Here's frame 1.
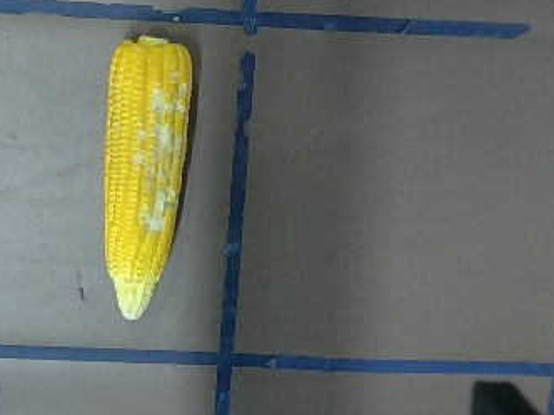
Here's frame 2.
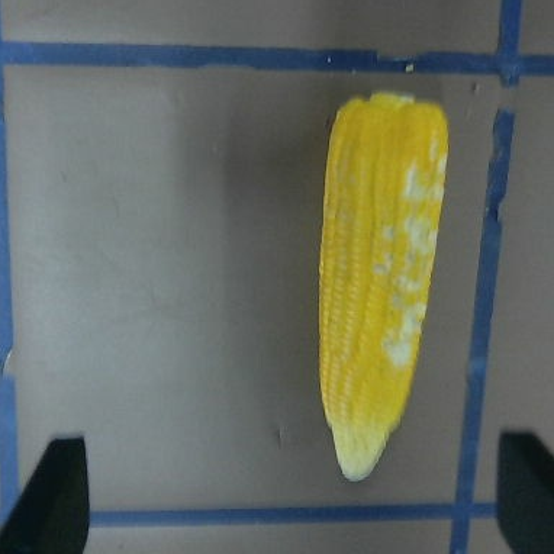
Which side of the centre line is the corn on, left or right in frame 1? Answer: left
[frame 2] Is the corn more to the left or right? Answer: right
